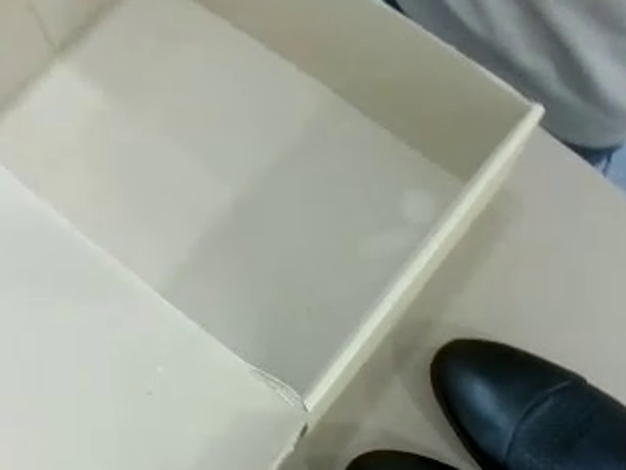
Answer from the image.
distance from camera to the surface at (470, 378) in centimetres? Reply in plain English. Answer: Along the camera's viewing axis, the surface at (470, 378) is 35.2 cm out.
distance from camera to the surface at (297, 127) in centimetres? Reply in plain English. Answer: Along the camera's viewing axis, the surface at (297, 127) is 43.5 cm out.
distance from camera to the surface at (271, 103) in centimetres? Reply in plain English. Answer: Along the camera's viewing axis, the surface at (271, 103) is 44.1 cm out.
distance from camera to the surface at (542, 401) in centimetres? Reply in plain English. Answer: Along the camera's viewing axis, the surface at (542, 401) is 33.1 cm out.
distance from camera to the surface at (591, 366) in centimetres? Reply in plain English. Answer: Along the camera's viewing axis, the surface at (591, 366) is 40.1 cm out.
